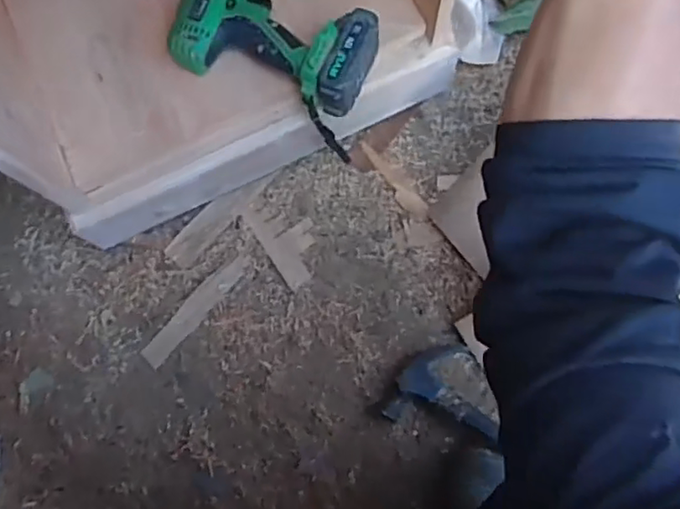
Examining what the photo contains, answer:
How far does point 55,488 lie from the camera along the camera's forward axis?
717 mm

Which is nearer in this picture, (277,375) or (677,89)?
(677,89)

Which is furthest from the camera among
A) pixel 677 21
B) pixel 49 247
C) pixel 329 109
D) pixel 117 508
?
pixel 49 247

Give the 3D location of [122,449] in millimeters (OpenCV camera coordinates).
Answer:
(-262, 236, 724)

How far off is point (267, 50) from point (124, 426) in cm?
47.2

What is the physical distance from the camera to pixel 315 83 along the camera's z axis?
1.965 ft

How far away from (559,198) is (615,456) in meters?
0.121

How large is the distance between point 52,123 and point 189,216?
0.657ft

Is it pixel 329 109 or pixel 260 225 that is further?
pixel 260 225

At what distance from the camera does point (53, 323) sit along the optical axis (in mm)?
759

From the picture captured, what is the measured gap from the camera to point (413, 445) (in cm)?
71.6

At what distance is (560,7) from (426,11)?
0.355 metres

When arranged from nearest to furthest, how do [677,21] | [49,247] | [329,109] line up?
[677,21], [329,109], [49,247]

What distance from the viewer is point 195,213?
78.6 centimetres

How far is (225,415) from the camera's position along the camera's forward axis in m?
0.730

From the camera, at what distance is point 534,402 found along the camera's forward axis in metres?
0.291

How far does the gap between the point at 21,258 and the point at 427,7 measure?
591 mm

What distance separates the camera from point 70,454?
727 mm

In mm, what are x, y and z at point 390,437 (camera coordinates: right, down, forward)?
(59, 215, 716)

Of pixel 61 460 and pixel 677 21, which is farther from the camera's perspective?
pixel 61 460

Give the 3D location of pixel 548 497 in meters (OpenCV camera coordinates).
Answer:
(0.091, 0.107, 0.270)

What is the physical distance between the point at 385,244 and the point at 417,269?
0.166 feet

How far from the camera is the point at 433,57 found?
69.3 centimetres
